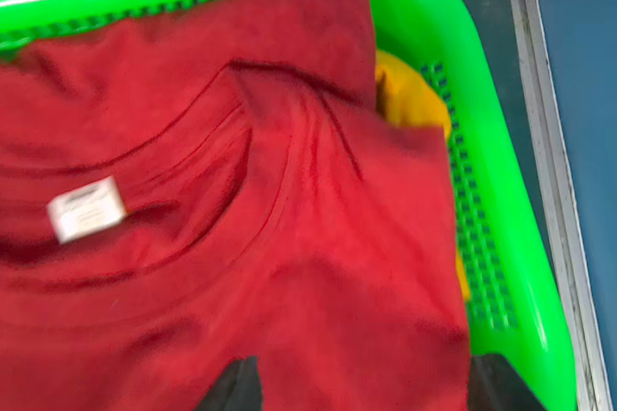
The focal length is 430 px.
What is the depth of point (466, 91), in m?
0.23
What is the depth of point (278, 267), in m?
0.21
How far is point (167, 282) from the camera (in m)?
0.19
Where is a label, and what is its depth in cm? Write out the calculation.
Position in the image: (88, 209)
Edges: (78, 188), (94, 233)
Apparent size = √((94 - 78)² + (233 - 188)²) = 48 px
Actual size ≈ 2.0 cm
Distance from the camera = focal length × actual size / apparent size = 430 × 2.0 / 48 = 17.9 cm
